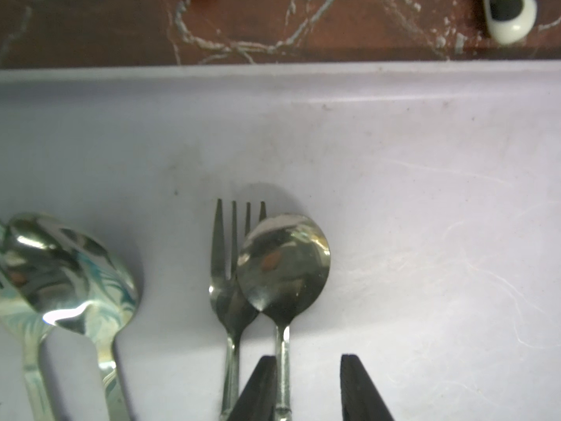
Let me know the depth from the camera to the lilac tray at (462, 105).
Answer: 10.2 centimetres.
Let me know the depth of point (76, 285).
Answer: 9.6 centimetres.
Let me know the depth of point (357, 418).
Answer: 6.6 centimetres.
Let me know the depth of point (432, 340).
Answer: 12.2 centimetres.
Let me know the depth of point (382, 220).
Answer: 11.0 centimetres.
